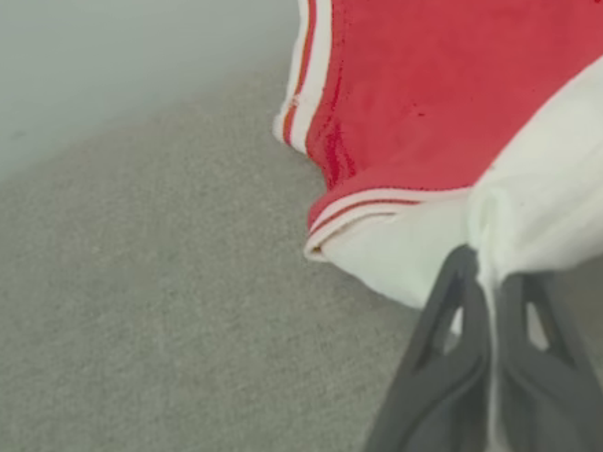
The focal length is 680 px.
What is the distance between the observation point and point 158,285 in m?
0.260

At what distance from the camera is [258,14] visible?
48.1cm

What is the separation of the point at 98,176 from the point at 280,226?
0.117m

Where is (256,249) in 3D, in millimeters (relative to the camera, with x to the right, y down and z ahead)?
(-14, 8, 249)

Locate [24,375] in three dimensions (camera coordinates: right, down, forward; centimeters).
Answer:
(-8.8, 4.9, 26.1)

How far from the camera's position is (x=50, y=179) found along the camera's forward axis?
13.97 inches

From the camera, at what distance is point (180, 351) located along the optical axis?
0.767 ft

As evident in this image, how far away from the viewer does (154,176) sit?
0.312 m

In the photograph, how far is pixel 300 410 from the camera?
196 millimetres

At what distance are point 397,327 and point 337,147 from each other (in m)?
0.076

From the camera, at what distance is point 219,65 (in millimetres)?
506

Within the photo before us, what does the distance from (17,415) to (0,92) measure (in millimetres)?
319

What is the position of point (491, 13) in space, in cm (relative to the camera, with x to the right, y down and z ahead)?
(6.9, -8.1, 24.6)

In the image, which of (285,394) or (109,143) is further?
(109,143)

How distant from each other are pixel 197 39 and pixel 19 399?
29.9 centimetres

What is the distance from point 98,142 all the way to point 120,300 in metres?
0.123

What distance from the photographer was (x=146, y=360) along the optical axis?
238mm

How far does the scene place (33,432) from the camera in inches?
9.50

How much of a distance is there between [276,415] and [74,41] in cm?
36.2

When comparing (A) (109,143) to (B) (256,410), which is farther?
(A) (109,143)
